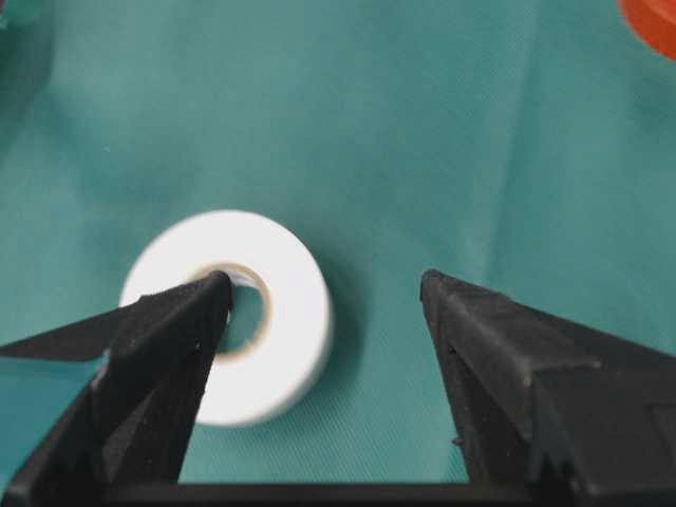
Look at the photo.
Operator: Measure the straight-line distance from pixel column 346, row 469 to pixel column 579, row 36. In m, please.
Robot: Close to 0.187 metres.
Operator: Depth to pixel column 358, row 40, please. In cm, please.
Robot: Depth: 28.4 centimetres.
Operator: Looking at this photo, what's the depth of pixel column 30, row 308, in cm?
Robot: I'd say 26.6 centimetres.
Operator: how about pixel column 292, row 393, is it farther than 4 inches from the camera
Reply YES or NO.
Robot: YES
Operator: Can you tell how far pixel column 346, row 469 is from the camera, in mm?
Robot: Its depth is about 231 millimetres.
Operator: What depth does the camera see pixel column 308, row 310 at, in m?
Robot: Somewhere near 0.229 metres.
